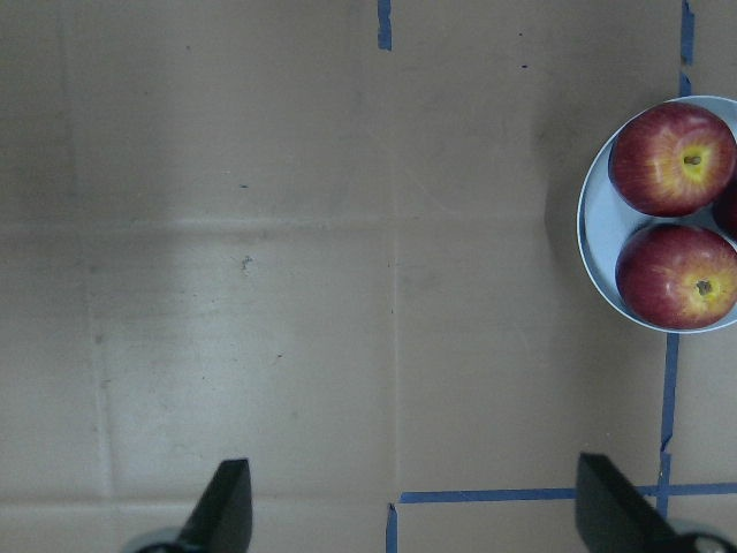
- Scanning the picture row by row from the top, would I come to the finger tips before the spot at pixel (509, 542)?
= yes
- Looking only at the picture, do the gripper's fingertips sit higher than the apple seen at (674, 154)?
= no
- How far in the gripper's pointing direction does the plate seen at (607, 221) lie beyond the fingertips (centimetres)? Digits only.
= 27.8
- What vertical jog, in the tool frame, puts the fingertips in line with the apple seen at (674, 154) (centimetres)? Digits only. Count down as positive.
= -11.7
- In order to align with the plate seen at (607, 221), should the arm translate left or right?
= right
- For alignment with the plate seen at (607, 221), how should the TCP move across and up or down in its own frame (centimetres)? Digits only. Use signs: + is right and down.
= 17.6, -7.1
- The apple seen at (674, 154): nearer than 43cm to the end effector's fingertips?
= yes
